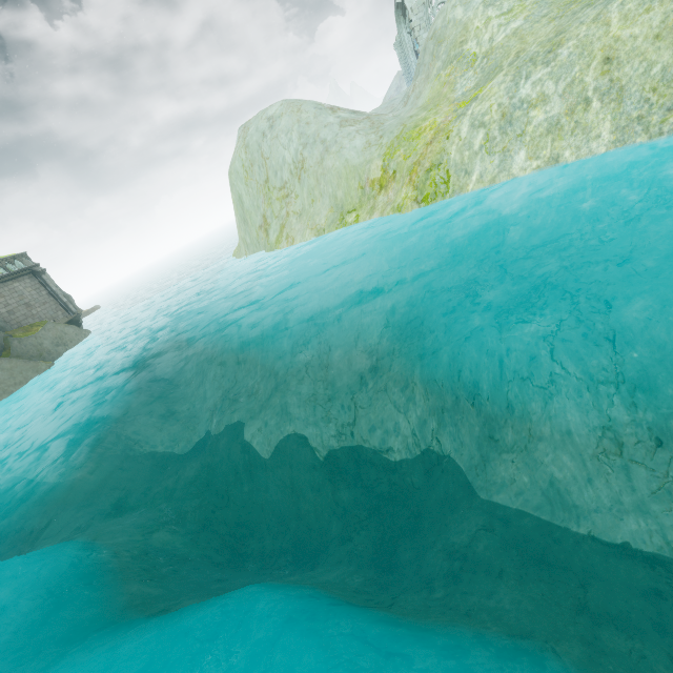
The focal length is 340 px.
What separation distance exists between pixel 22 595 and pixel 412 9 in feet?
173

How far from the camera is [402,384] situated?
12.7m

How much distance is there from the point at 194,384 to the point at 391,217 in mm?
19770

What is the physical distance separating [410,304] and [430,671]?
36.0 feet

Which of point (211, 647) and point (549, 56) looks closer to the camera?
point (211, 647)

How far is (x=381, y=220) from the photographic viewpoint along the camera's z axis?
16484 mm

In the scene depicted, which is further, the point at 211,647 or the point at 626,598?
the point at 626,598

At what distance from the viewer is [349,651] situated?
4.61 metres

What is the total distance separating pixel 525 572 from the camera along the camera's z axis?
757 centimetres

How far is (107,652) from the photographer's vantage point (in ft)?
20.0

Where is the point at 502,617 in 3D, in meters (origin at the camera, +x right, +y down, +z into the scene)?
(3.13, 5.31, 6.36)

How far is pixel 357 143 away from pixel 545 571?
1978 cm

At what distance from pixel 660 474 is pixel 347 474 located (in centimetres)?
1013

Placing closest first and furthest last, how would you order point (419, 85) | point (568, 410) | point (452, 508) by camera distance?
point (568, 410) < point (452, 508) < point (419, 85)

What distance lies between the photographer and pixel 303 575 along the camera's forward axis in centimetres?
959

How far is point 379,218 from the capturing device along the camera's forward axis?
1669 centimetres

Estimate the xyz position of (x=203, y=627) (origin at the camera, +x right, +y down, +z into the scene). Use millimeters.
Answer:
(-2227, 4867, 5633)

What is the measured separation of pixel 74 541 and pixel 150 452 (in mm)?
9590

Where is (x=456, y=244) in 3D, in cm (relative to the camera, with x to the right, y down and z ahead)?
(464, -355, 1298)

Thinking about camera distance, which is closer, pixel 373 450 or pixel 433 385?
pixel 433 385

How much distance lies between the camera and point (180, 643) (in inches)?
216

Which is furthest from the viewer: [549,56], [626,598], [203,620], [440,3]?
[440,3]

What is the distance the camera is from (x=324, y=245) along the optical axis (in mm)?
19203
